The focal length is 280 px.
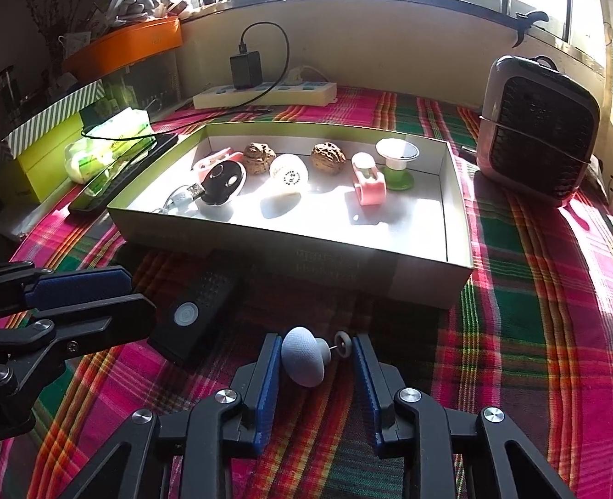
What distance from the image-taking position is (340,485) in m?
0.085

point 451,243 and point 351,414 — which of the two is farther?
point 451,243

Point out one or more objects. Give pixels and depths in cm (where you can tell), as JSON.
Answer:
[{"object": "grey mushroom-shaped knob", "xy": [305, 358], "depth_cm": 10.2}, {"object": "shallow cardboard box", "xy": [413, 275], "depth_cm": 13.2}, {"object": "green-based cup", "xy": [397, 158], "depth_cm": 19.5}, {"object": "white ball", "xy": [289, 173], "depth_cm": 20.7}, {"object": "small heater", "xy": [541, 128]}, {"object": "small suction disc", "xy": [342, 344], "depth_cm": 11.7}]

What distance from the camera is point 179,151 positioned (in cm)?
24.2

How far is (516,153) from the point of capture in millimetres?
194

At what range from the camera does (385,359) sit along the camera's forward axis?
4.93 inches

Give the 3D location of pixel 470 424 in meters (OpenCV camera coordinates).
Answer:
(0.048, 0.050, 0.060)

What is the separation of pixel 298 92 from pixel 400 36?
0.231 meters

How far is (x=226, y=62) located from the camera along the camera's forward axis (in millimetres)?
501

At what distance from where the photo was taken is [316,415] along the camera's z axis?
4.28 inches

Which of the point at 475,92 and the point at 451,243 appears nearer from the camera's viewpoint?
the point at 451,243

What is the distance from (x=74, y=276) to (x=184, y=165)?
17.9cm

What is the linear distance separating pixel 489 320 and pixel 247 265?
5.46 inches

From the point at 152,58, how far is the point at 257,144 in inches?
17.64

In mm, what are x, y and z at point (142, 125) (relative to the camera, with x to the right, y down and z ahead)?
(-240, -185, 335)

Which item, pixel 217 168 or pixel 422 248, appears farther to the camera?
pixel 217 168

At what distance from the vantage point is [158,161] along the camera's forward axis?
0.217m

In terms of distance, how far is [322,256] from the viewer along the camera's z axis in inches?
5.53
